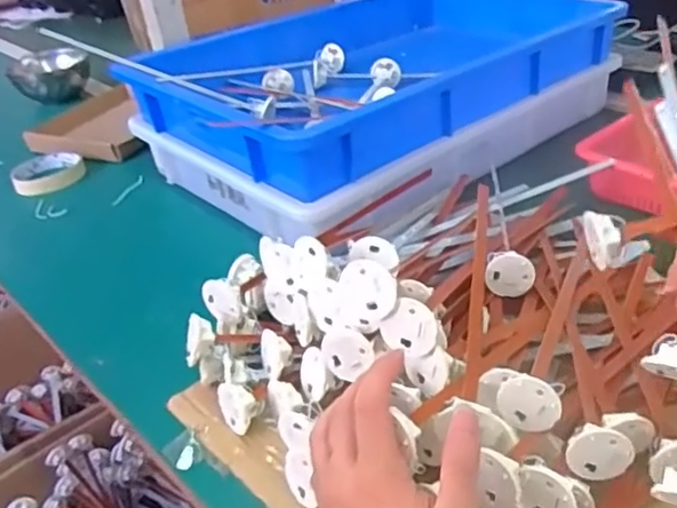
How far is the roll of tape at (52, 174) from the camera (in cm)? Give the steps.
Edges: (11, 183), (85, 163)
Actual size ≈ 10.0 cm
Size in the image = √((85 − 11)² + (183 − 163)²) = 77 px
Focal length ≈ 690 px
Depth = focal length × actual size / size in the image = 690 × 10.0 / 77 = 89.6 cm
